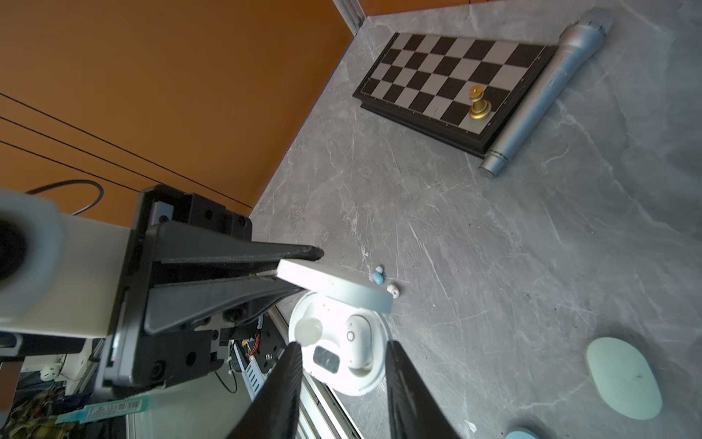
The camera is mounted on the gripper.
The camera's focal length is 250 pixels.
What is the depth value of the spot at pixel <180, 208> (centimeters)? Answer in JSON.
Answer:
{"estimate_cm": 15.7}
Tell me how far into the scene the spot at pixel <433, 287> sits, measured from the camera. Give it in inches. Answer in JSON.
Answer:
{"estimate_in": 14.1}
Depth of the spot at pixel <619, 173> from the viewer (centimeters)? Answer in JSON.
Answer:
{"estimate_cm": 28.4}
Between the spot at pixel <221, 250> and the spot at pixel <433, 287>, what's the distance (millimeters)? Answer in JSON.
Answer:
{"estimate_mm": 316}
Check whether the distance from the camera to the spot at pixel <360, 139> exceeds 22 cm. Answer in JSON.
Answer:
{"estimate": true}
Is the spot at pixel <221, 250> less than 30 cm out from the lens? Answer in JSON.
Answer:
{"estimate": true}
